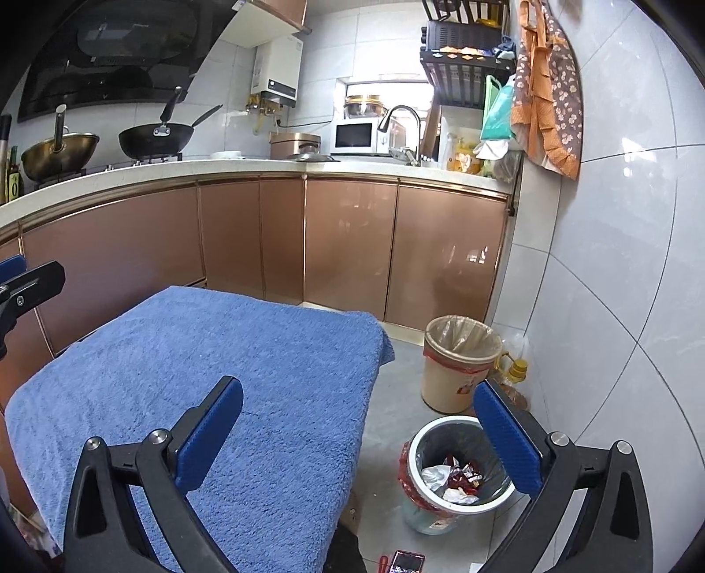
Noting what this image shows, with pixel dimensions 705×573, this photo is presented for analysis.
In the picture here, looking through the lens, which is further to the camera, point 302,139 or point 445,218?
point 302,139

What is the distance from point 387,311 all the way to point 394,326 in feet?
0.262

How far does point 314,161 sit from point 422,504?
1.262m

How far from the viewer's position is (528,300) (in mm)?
805

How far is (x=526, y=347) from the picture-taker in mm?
791

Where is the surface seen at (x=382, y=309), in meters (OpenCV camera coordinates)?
(0.109, 0.042, 1.248)

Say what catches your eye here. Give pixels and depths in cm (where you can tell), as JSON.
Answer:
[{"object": "blue towel", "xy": [176, 353], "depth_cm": 37.8}, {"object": "clear liner", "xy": [464, 337]}, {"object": "oil bottle", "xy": [516, 370], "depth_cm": 58.4}, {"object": "phone", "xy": [408, 562]}, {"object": "small white-rimmed bin", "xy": [445, 422], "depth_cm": 53.2}]

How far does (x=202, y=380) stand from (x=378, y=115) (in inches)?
67.36

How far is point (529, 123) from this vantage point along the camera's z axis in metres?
0.529

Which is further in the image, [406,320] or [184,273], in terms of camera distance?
[406,320]

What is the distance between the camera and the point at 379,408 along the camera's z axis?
2.915 ft

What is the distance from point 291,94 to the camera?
1.361 metres

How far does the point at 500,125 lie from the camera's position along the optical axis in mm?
604

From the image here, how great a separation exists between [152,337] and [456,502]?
689mm

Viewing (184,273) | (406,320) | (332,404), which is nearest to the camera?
(332,404)

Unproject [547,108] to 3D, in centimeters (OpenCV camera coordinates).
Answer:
(53.3, -54.0, 47.8)

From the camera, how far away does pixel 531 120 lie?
1.723ft

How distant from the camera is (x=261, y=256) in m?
1.027
